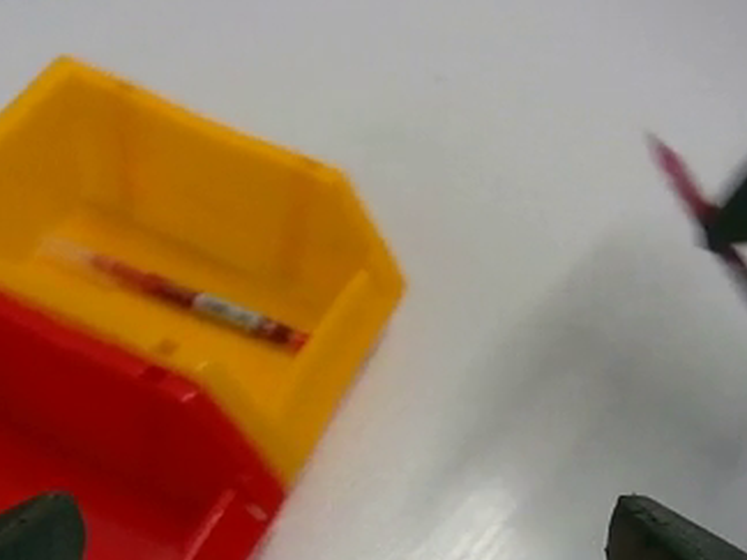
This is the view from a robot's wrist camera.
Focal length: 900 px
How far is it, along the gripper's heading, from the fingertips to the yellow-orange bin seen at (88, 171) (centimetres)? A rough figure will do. 28 cm ahead.
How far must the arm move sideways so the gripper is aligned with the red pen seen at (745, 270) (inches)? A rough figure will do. Approximately 6 in to the right.
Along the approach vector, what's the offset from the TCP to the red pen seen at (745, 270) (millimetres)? Something like 201 mm.
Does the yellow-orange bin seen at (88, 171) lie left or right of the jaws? Left for the yellow-orange bin seen at (88, 171).
